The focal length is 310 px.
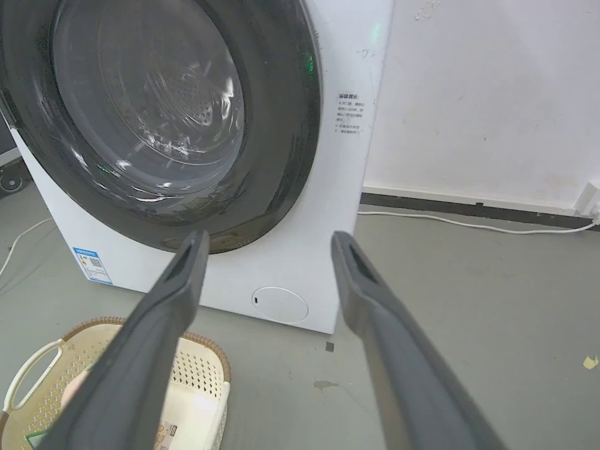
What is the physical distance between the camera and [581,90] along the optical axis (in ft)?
2.552

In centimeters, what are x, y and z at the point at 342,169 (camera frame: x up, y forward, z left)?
(7.2, 41.0, -5.4)

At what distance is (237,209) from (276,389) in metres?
0.363

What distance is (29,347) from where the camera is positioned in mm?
587

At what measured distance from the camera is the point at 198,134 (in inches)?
18.82

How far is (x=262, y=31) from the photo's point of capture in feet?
0.995

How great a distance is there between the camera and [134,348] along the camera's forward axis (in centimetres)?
6.4

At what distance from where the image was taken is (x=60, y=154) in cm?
44.7

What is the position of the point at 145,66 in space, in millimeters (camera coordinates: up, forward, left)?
(240, 433, 231)

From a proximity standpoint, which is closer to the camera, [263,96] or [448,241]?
[263,96]

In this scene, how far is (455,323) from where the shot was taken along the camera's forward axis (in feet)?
2.349

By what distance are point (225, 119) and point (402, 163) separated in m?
0.659

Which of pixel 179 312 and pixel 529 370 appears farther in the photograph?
pixel 529 370

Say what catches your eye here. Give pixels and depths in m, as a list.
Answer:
- door (280, 125): 0.349 m

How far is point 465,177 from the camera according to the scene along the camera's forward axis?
951mm

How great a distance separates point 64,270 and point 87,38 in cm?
63.4

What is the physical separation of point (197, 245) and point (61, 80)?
1.667ft

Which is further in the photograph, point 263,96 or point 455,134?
point 455,134
